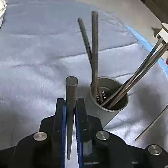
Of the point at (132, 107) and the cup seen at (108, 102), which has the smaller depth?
The cup seen at (108, 102).
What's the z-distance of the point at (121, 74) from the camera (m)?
0.519 meters.
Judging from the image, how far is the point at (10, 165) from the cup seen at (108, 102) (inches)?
11.2 inches.
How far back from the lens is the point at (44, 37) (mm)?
520 millimeters.
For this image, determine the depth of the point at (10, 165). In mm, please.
62 millimeters.
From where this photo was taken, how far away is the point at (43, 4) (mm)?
648 millimeters.
